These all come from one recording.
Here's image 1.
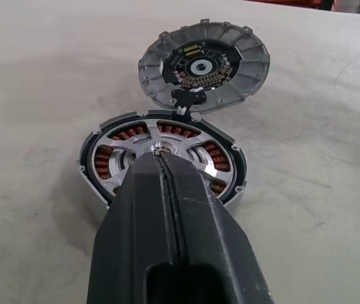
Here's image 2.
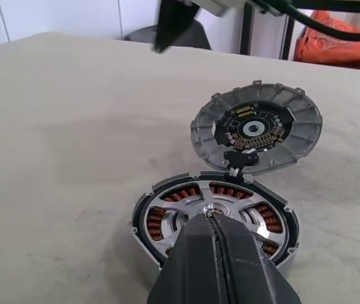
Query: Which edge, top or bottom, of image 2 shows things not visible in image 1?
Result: Top
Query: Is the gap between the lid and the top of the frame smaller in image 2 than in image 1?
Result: No
